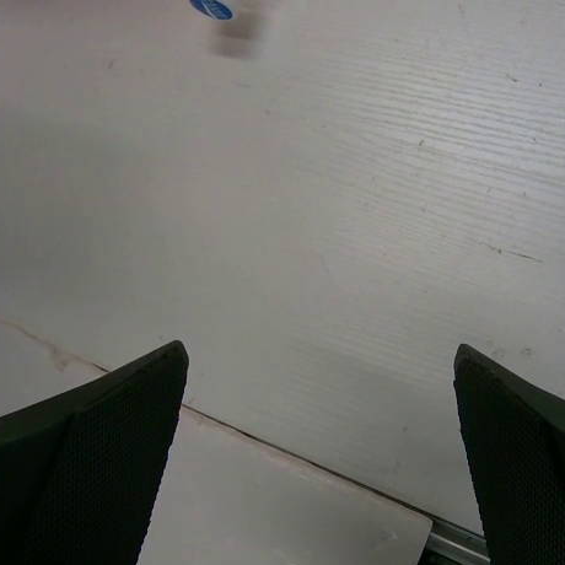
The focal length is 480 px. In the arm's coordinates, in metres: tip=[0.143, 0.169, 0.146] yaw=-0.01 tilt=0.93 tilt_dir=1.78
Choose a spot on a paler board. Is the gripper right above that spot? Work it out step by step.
Paler board: pixel (253, 516)
Going straight down, the gripper lands at: (393, 333)
Error right in the image ≈ -0.087 m
Error up in the image ≈ -0.116 m
Image right, in the arm's axes = (cos(yaw), sin(yaw)) = (cos(-0.01), sin(-0.01)) = (1.000, -0.010)
Image up, in the arm's axes = (-sin(yaw), cos(yaw)) = (0.010, 1.000)
Move = error right × image right + error up × image up = -0.087 × (1.000, -0.010) + (-0.116) × (0.010, 1.000) = (-0.088, -0.115) m
New position = tip + move = (0.143, 0.169) + (-0.088, -0.115) = (0.055, 0.054) m
Distance to move = √((-0.088)² + (-0.115)²) = 0.145 m
Lined up (within 0.02 m)? 0.145 ≥ 0.02, so no
